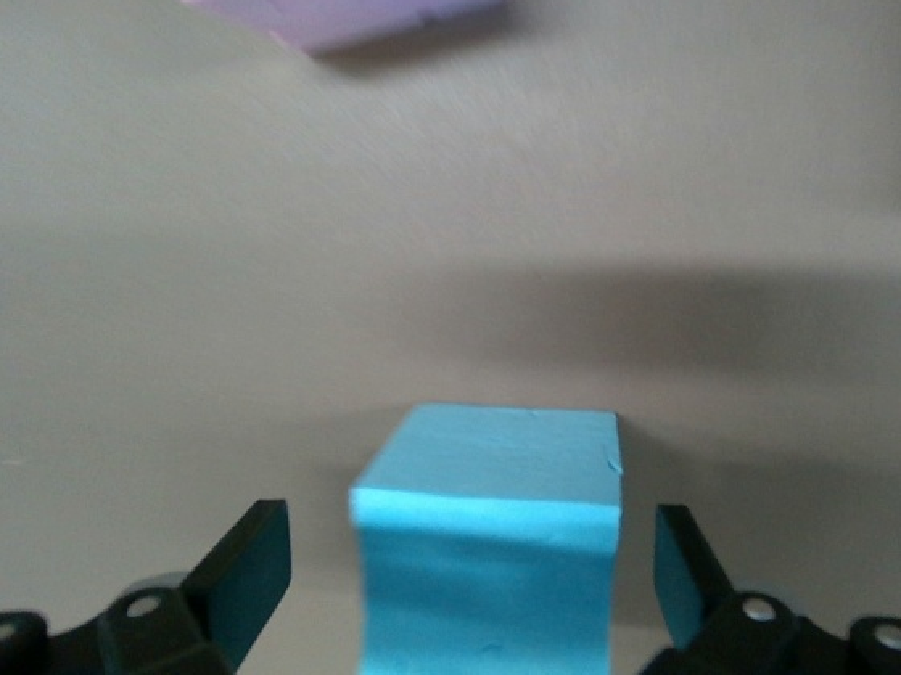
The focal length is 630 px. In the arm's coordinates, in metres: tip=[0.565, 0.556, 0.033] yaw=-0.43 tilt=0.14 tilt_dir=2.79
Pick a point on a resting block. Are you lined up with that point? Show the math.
Resting block: pixel (488, 507)
Spot straight below the gripper: (477, 518)
Error right in the picture ≈ 0.006 m
Error up in the picture ≈ 0.011 m
Picture right, in the arm's axes = (cos(yaw), sin(yaw)) = (cos(-0.43), sin(-0.43)) = (0.909, -0.417)
Picture up, in the arm's axes = (-sin(yaw), cos(yaw)) = (0.417, 0.909)
Move = error right × picture right + error up × picture up = 0.006 × (0.909, -0.417) + 0.011 × (0.417, 0.909) = (0.010, 0.007) m
New position = tip + move = (0.565, 0.556) + (0.010, 0.007) = (0.575, 0.563) m
Length of the move = √(0.010² + 0.007²) = 0.012 m
Lined up (within 0.02 m)? 0.012 < 0.02, so yes
